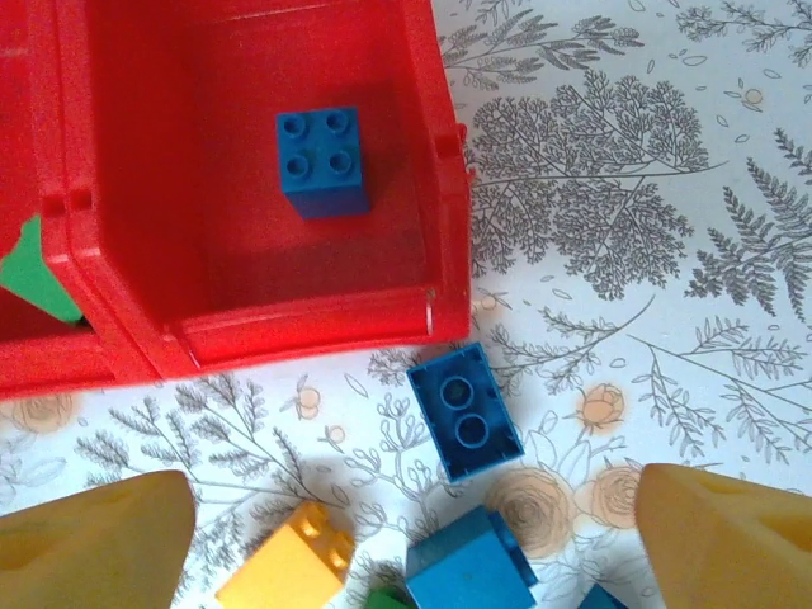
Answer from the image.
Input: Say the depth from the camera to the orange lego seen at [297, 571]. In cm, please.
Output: 18.2cm.
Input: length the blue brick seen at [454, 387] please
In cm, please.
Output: 4.8cm.
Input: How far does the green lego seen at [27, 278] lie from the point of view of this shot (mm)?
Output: 193mm.
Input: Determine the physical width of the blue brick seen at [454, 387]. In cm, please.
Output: 3.1cm.
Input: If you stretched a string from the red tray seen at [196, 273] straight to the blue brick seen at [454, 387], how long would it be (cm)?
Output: 11.9cm.
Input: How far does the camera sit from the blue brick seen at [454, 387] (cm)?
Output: 20.3cm.
